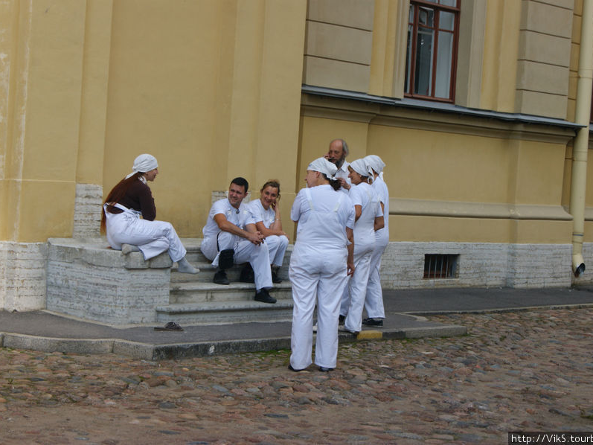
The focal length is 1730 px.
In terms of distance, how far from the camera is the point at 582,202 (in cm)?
2994

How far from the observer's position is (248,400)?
41.6ft

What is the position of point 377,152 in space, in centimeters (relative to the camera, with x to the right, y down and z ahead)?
(121, -105, 2589)

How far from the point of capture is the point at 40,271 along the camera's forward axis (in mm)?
18764

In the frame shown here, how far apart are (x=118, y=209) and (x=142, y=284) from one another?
35.0 inches

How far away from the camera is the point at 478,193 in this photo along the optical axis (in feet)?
92.1

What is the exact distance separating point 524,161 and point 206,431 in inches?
724

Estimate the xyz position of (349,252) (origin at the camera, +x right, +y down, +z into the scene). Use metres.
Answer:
(0.51, 0.29, 16.56)

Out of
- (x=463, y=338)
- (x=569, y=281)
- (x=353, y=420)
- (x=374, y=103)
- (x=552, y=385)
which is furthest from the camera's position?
(x=569, y=281)

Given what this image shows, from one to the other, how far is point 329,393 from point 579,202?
673 inches

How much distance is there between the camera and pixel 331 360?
49.4 ft

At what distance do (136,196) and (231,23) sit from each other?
190 inches

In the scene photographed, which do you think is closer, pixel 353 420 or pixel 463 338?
pixel 353 420

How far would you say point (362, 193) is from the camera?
17704mm

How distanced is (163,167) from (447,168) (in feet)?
22.4

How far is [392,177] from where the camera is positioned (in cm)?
2617

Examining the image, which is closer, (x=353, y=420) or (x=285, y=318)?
(x=353, y=420)

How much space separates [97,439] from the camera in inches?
396

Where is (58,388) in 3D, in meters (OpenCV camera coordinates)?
(-1.75, 1.21, 12.69)

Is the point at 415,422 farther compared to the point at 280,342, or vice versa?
the point at 280,342

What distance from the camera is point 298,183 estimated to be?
2448 cm

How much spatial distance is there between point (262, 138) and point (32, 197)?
169 inches

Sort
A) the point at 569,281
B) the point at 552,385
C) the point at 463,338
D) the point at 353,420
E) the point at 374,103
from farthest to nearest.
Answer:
the point at 569,281 > the point at 374,103 > the point at 463,338 > the point at 552,385 > the point at 353,420
